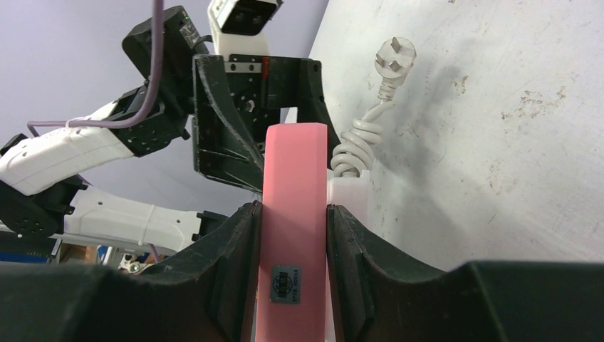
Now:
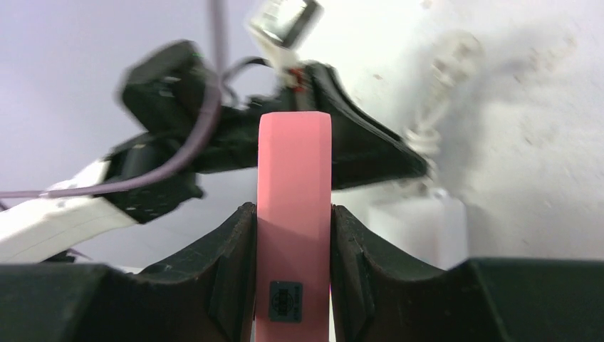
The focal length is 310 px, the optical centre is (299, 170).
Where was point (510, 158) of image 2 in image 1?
[469, 196]
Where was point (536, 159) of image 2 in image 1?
[489, 206]
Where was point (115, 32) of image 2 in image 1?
out of view
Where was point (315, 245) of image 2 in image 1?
moved
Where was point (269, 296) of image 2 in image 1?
moved
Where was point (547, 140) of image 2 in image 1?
[504, 190]
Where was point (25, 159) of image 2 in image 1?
[59, 79]
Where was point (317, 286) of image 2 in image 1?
moved
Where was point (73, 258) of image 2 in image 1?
[84, 184]
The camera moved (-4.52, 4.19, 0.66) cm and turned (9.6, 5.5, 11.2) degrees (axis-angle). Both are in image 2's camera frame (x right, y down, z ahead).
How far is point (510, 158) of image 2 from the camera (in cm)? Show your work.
In image 1: (469, 196)
Lens distortion: small
Corrected for the turn = (469, 196) rotated by (-9.6, -5.5, -11.2) degrees = (442, 217)
Disparity in x = 442 - 510 = -68 px
Pixels from centre = 442 - 299 = 143 px
Depth = (focal length * move right - pixels from centre * move ahead) / disparity = (310 * (-4.52) - 143 * 0.66) / (-68) = (-1401.2 - 94.38) / (-68) = -1495.58 / (-68) = 22.0 cm
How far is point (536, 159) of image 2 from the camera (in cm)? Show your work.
In image 1: (489, 206)
Lens distortion: small
Corrected for the turn = (489, 206) rotated by (-9.6, -5.5, -11.2) degrees = (462, 222)
Disparity in x = 462 - 536 = -74 px
Pixels from centre = 462 - 299 = 163 px
Depth = (focal length * move right - pixels from centre * move ahead) / disparity = (310 * (-4.52) - 163 * 0.66) / (-74) = (-1401.2 - 107.58) / (-74) = -1508.78 / (-74) = 20.4 cm
